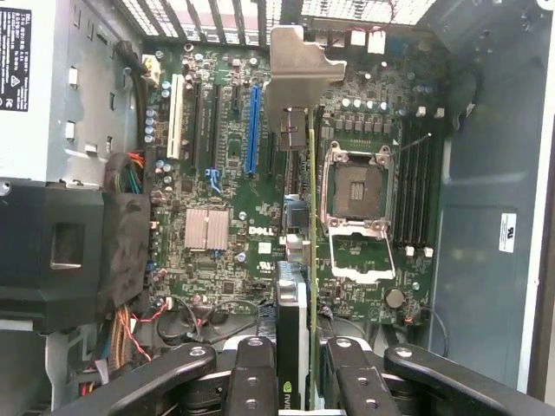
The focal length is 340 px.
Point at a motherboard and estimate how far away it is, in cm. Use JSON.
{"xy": [230, 194], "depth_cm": 36.6}
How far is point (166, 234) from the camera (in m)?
0.366
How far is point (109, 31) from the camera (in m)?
0.287
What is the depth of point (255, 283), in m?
0.367
